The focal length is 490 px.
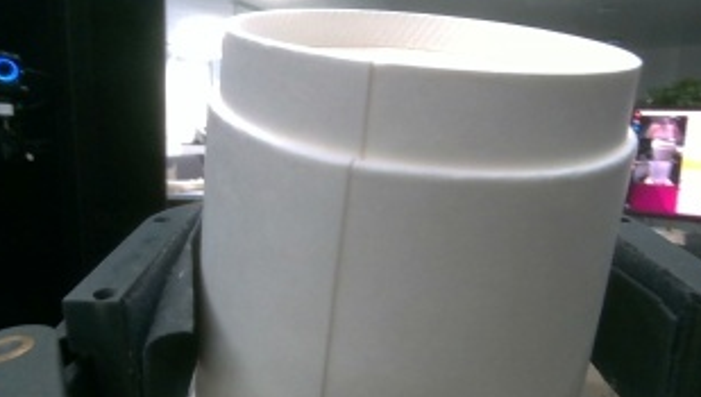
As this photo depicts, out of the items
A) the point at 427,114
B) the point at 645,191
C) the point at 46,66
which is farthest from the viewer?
the point at 645,191

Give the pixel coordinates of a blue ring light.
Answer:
[3,69]

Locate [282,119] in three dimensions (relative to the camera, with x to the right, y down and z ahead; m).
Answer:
(-0.007, -0.009, 0.054)

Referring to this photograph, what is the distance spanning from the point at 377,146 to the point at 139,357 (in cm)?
4.0

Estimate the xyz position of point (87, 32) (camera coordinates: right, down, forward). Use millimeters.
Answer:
(-764, -481, 1405)

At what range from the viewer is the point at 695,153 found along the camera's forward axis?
5.150ft

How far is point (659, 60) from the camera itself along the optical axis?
581.9 centimetres

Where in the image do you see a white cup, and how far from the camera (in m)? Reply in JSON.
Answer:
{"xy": [404, 266], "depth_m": 0.051}

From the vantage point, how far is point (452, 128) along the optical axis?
0.156 ft

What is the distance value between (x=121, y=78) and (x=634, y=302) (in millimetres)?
1591

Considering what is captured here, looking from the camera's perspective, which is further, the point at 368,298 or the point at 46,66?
the point at 46,66

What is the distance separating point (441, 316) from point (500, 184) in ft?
0.049

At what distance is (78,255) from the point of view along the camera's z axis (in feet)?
4.793

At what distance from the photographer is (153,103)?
4.825 ft

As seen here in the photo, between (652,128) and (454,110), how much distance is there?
73.00 inches

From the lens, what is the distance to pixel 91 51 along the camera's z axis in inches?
55.85

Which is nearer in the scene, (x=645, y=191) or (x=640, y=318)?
(x=640, y=318)

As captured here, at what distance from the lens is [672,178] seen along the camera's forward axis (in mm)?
1605

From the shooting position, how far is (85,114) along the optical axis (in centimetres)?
142.4
